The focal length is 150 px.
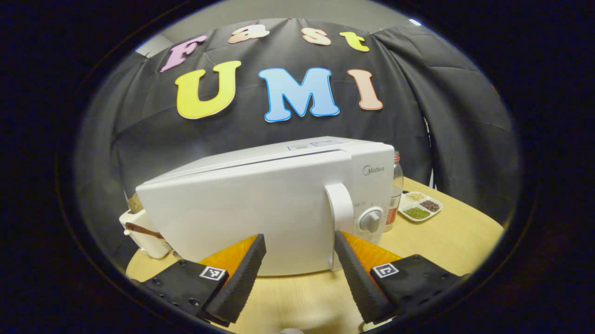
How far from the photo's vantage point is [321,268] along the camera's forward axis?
214mm

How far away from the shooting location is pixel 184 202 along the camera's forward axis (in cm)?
15.2

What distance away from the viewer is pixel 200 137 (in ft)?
1.695

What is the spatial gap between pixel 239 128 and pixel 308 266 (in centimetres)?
58.3

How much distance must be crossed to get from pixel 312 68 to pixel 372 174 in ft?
2.342

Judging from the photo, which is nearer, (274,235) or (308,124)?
(274,235)

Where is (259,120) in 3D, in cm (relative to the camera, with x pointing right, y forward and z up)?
(-15.6, 57.6, 22.9)

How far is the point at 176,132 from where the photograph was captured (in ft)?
1.561

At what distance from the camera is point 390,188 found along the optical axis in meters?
0.188

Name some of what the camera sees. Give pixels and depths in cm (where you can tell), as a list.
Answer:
- microwave [260, 204]: 16.2 cm
- dial [371, 221]: 18.7 cm
- desk [455, 241]
- white container [139, 236]
- bottle [396, 185]: 27.9 cm

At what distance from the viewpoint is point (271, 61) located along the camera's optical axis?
0.540 metres

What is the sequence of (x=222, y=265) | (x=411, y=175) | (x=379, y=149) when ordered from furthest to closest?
(x=411, y=175), (x=379, y=149), (x=222, y=265)

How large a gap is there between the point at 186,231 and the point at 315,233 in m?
0.199

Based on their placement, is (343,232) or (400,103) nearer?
(343,232)

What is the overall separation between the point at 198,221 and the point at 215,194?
64 millimetres

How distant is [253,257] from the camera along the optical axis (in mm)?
98

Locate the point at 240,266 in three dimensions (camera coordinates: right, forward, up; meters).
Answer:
(-0.041, 0.079, -0.079)

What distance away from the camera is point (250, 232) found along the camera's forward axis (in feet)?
0.565
